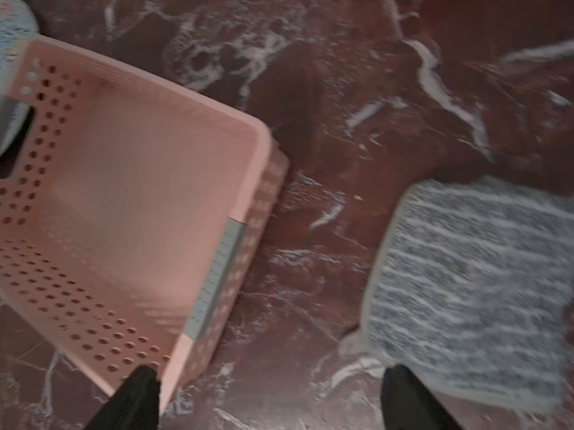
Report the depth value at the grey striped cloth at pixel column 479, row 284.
8.8 in from the camera.
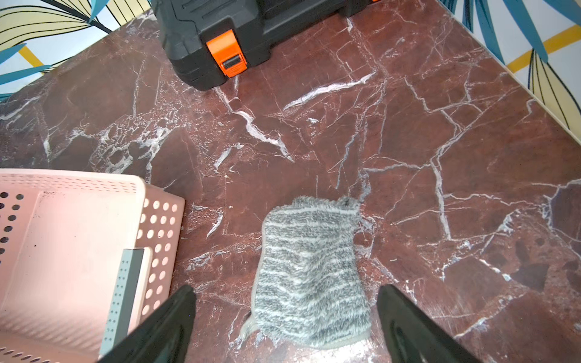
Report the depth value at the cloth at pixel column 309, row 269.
7.4 in from the camera.
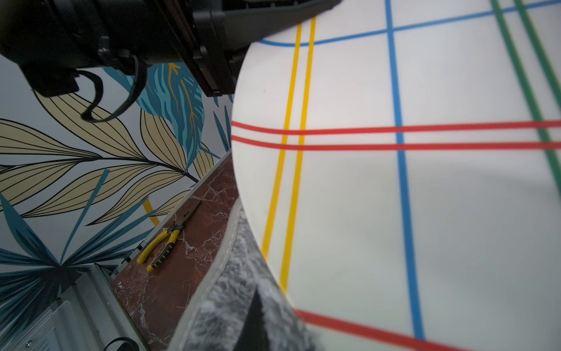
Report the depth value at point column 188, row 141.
21.4 in from the camera.
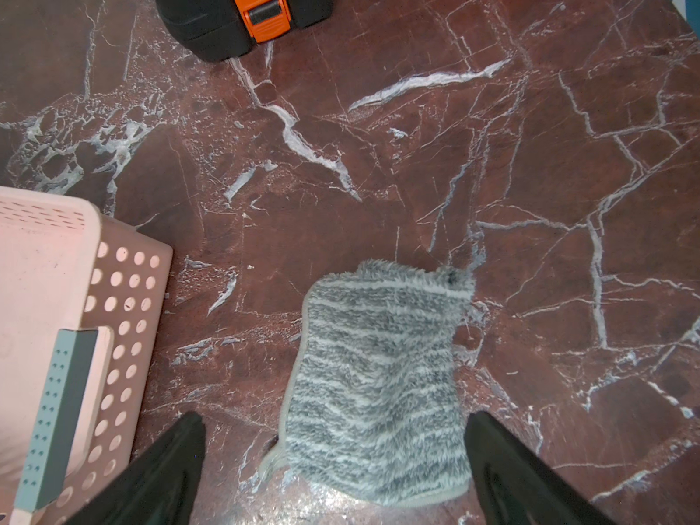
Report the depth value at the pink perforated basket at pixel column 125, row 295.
7.2 in from the camera.
